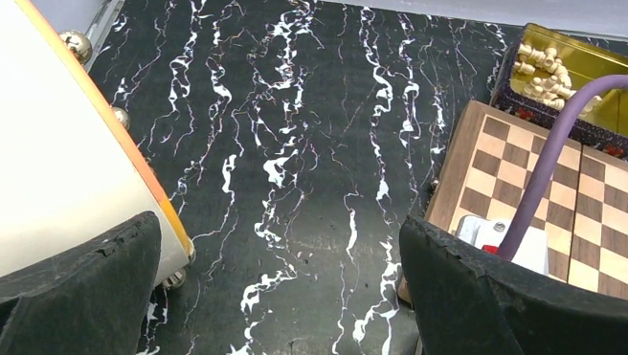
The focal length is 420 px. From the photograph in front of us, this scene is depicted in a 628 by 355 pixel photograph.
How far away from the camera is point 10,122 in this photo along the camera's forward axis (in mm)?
181

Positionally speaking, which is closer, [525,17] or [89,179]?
[89,179]

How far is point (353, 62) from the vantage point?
0.598 metres

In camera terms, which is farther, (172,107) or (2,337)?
(172,107)

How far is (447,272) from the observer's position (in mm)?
109

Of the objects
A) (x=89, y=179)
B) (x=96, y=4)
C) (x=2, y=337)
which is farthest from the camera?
(x=96, y=4)

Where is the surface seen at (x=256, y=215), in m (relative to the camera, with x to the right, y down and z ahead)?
(-0.062, 0.041, 0.438)

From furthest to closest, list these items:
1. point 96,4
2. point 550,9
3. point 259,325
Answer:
point 550,9 > point 96,4 > point 259,325

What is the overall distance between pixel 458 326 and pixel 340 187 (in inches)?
14.68

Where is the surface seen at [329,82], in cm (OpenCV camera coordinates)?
(2.1, -12.9, 56.7)

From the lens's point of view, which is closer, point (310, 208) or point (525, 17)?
point (310, 208)

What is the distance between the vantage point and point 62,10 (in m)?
0.532

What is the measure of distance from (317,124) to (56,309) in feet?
1.500

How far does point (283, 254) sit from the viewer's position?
0.420 m

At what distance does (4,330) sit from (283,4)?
662mm

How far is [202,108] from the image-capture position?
510 mm

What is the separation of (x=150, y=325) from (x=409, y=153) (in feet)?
1.134

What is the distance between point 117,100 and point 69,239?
34.7 centimetres

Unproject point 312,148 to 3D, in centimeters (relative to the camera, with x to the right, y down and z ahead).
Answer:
(-0.2, -3.5, 50.0)

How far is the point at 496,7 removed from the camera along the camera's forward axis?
70.4 centimetres

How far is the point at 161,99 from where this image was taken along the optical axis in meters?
0.508

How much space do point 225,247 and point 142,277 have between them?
29.3cm

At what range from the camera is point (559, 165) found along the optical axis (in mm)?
507
